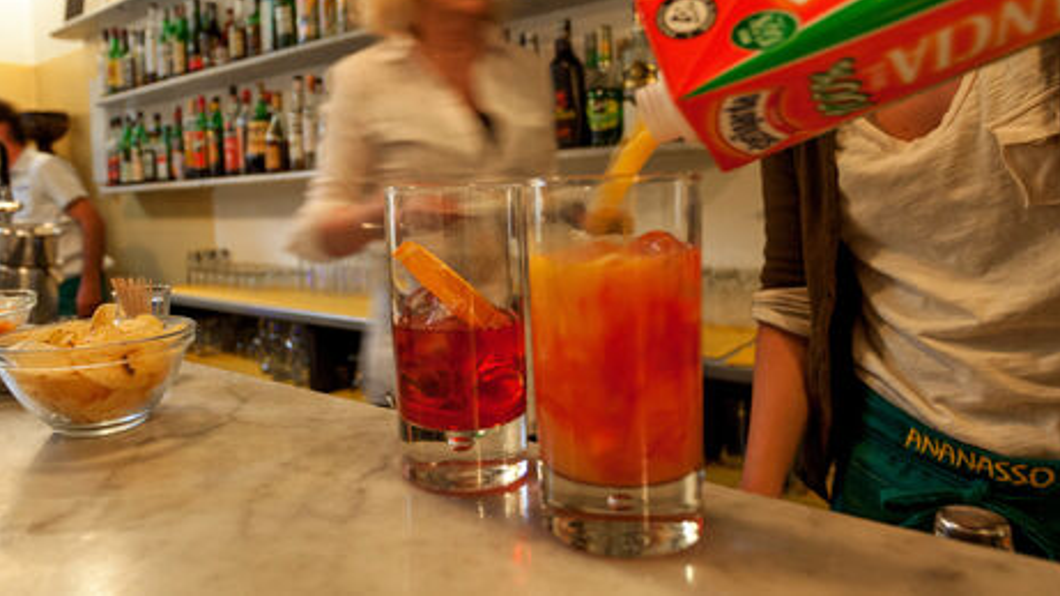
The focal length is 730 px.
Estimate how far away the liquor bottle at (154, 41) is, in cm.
338.3
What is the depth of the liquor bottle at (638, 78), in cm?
188.7
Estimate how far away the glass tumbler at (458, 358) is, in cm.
47.8
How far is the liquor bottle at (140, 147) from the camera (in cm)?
347.8
